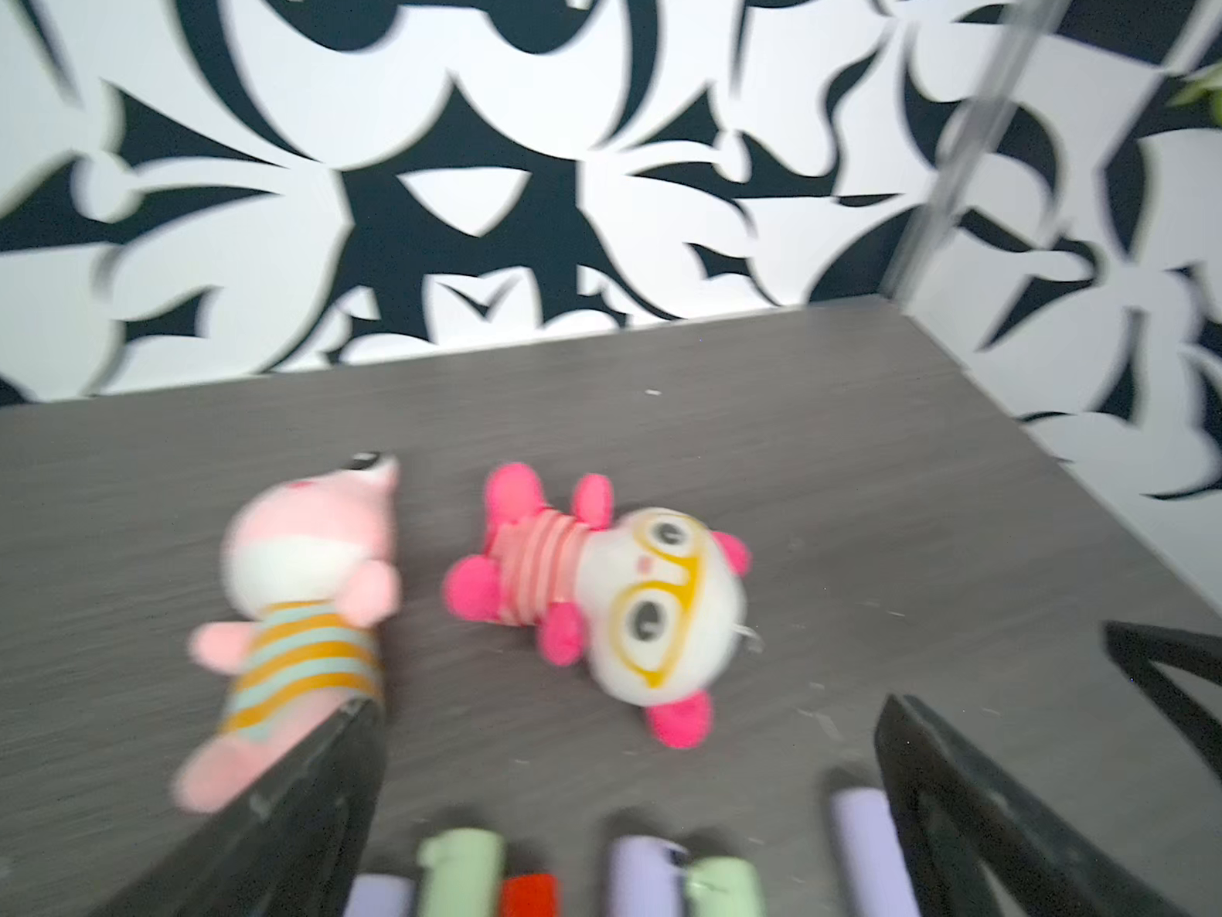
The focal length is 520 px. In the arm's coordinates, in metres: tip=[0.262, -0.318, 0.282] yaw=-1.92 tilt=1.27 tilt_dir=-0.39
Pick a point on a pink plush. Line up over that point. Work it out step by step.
Pink plush: pixel (311, 580)
Where the gripper would land: (568, 912)
Gap right in the image ~ -0.168 m
Gap up in the image ~ 0.136 m
Image right, in the arm's axes = (cos(yaw), sin(yaw)) = (cos(-1.92), sin(-1.92)) = (-0.342, -0.940)
Image up, in the arm's axes = (-sin(yaw), cos(yaw)) = (0.940, -0.342)
Move = gap right * image right + gap up * image up = -0.168 * (-0.342, -0.940) + 0.136 * (0.940, -0.342) = (0.185, 0.111) m
Goal = tip + move = (0.262, -0.318) + (0.185, 0.111) = (0.447, -0.207) m
Distance to move = sqrt(0.185**2 + 0.111**2) = 0.216 m
Lined up to begin with (within 0.02 m)? 0.216 >= 0.02, so no
